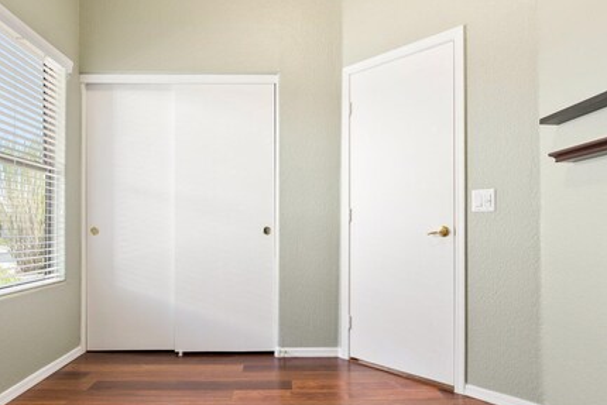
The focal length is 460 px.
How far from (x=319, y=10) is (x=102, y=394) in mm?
2984

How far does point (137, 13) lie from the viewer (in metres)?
3.44

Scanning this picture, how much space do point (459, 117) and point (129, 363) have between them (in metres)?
2.69

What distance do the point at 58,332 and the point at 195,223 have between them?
1183 mm

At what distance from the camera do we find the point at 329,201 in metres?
3.44

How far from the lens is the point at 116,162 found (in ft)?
11.3

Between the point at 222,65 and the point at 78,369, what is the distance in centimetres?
239

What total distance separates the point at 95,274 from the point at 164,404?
1416 millimetres

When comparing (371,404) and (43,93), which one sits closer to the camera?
(371,404)

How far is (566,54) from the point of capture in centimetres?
223

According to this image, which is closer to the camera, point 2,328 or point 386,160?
point 2,328

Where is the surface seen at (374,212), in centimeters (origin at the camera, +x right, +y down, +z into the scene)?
(48, 7, 316)

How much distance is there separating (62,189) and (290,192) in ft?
5.26

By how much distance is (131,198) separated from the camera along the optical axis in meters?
3.44

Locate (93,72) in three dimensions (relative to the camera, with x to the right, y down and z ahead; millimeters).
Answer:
(-1575, -972, 3421)

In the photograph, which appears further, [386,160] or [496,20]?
[386,160]

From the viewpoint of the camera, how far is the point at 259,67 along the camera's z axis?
3.49 meters

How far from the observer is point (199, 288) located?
3.42m

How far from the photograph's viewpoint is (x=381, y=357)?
307cm

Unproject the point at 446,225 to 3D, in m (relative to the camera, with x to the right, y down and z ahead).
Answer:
(0.84, 0.14, 2.74)

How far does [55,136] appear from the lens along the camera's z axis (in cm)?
312
